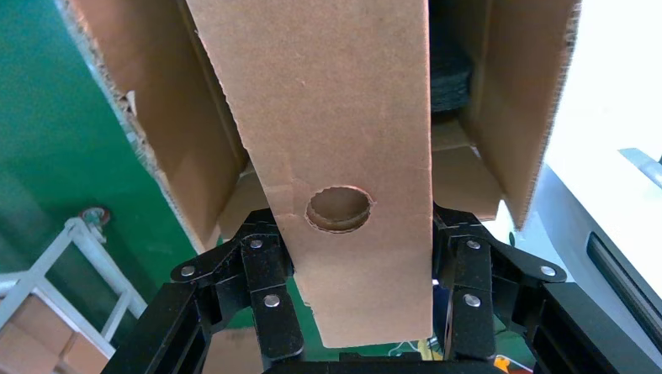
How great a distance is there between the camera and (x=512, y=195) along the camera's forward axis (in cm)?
31.0

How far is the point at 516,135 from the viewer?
0.964ft

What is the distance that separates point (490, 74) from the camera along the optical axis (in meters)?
0.337

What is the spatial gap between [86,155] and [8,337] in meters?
0.582

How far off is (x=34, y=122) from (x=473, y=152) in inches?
53.24

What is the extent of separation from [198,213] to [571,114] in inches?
32.43

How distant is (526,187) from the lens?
28.4cm

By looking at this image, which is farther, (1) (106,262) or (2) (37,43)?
(1) (106,262)

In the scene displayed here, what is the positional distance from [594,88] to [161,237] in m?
1.498

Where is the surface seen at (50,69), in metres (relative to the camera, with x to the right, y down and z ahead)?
(-0.816, -0.342, 1.056)

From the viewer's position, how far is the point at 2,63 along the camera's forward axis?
1044 mm

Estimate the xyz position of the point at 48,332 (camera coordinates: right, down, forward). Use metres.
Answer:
(-0.817, 0.421, 1.049)

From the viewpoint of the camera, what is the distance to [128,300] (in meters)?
1.439

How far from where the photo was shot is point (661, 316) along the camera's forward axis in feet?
1.831

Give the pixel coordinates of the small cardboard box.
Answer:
(327, 108)

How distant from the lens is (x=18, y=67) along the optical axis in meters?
1.052

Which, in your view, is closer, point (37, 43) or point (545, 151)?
point (545, 151)

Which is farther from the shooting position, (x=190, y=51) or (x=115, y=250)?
(x=115, y=250)
